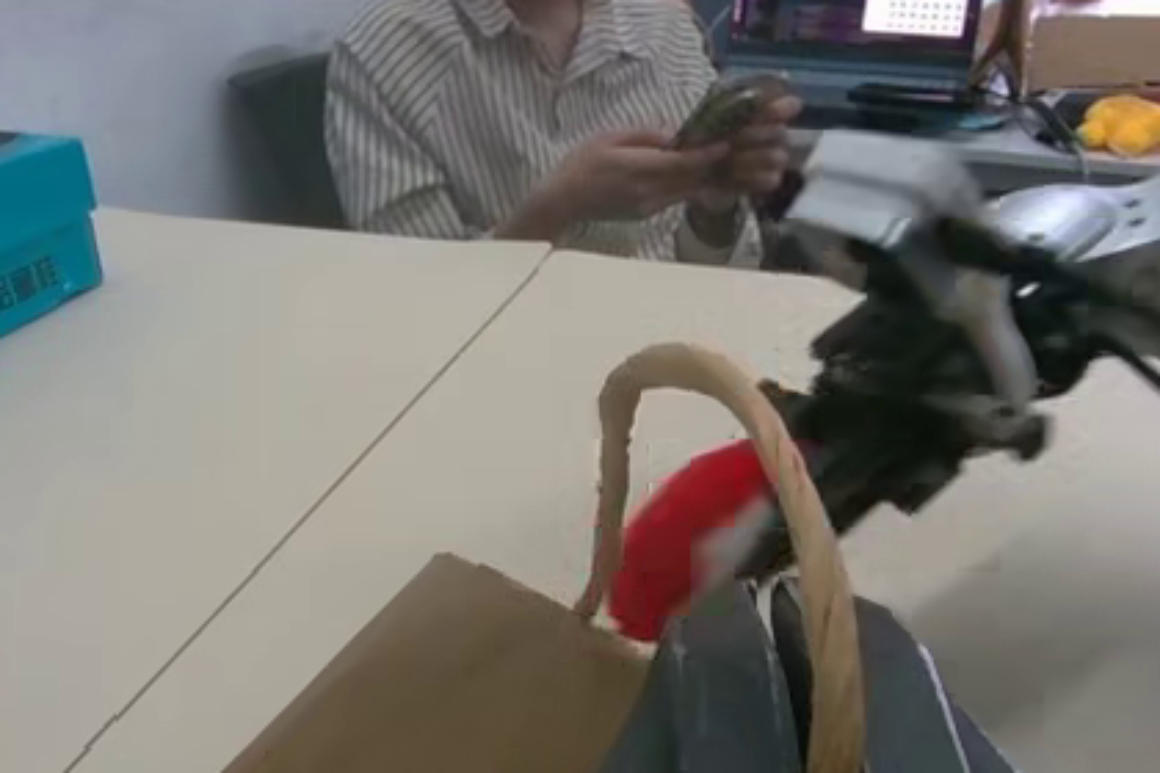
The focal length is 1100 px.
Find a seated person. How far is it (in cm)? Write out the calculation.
Position in the image: (567, 86)
Edges: (341, 34), (715, 70)
Span in pixels = sqrt((715 - 341)^2 + (70 - 34)^2) = 376 px
Real span: about 34.7 cm
Distance = focal length * real span / span in pixels = 1100 * 34.7 / 376 = 101.5 cm
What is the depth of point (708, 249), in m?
0.957
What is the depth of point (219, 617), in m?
0.429
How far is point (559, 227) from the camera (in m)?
0.965
